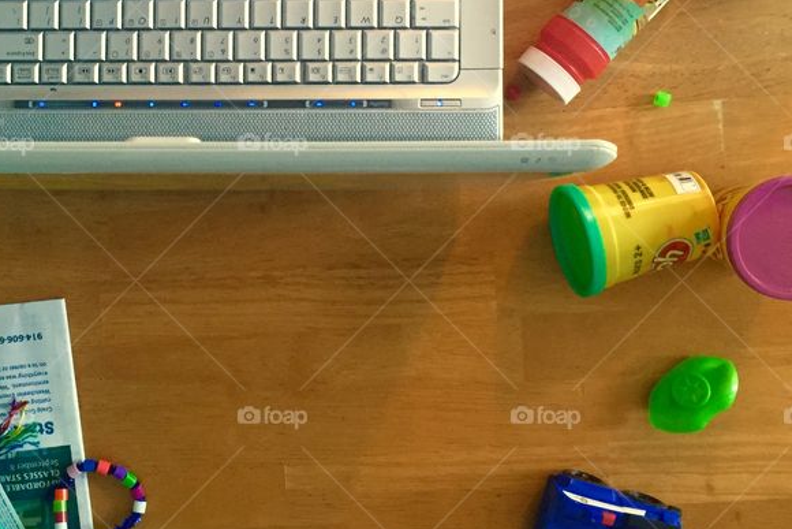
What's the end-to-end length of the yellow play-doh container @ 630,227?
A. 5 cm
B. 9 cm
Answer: B
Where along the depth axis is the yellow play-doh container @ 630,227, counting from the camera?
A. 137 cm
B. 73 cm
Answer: B
